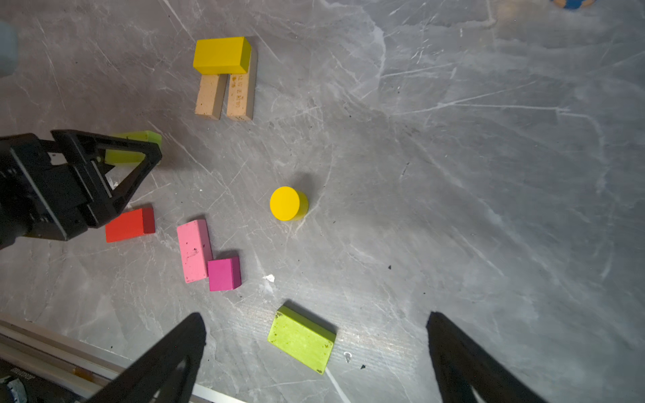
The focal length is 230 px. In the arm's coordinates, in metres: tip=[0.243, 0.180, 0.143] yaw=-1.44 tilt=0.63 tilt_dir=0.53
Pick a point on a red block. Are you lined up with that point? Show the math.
Red block: at (133, 224)
Where the gripper would land if lowered straight down: (349, 265)
Offset right in the picture ≈ -0.256 m
Offset up in the picture ≈ 0.039 m
Picture right, in the arm's axes = (cos(yaw), sin(yaw)) = (cos(-1.44), sin(-1.44)) = (0.130, -0.991)
Picture up, in the arm's axes = (-sin(yaw), cos(yaw)) = (0.991, 0.130)
Move = offset right · picture right + offset up · picture up = -0.256 · (0.130, -0.991) + 0.039 · (0.991, 0.130) = (0.005, 0.259) m
Goal = tip + move = (0.243, 0.180) + (0.005, 0.259) = (0.248, 0.439) m
Length of the move = √(0.005² + 0.259²) = 0.259 m
Lined up (within 0.02 m)? 0.259 ≥ 0.02, so no
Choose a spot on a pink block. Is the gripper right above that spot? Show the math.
Pink block: at (196, 251)
Where the gripper would land if lowered straight down: (349, 265)
Offset right in the picture ≈ -0.165 m
Offset up in the picture ≈ 0.012 m
Picture right, in the arm's axes = (cos(yaw), sin(yaw)) = (cos(-1.44), sin(-1.44)) = (0.130, -0.991)
Picture up, in the arm's axes = (-sin(yaw), cos(yaw)) = (0.991, 0.130)
Move = offset right · picture right + offset up · picture up = -0.165 · (0.130, -0.991) + 0.012 · (0.991, 0.130) = (-0.010, 0.165) m
Goal = tip + move = (0.243, 0.180) + (-0.010, 0.165) = (0.233, 0.345) m
Length of the move = √((-0.010)² + 0.165²) = 0.165 m
Lined up (within 0.02 m)? 0.165 ≥ 0.02, so no
